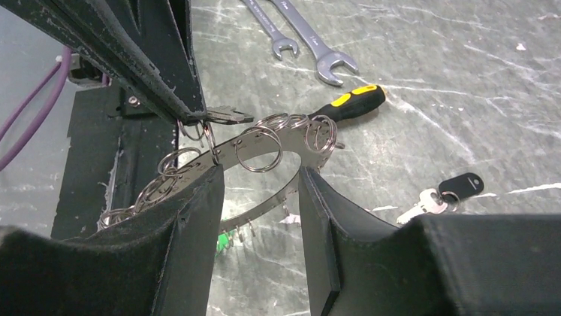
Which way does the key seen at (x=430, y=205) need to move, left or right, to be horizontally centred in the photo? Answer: Left.
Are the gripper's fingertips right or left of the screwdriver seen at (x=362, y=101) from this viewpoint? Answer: Left.
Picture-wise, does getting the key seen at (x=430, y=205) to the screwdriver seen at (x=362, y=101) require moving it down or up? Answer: Up.
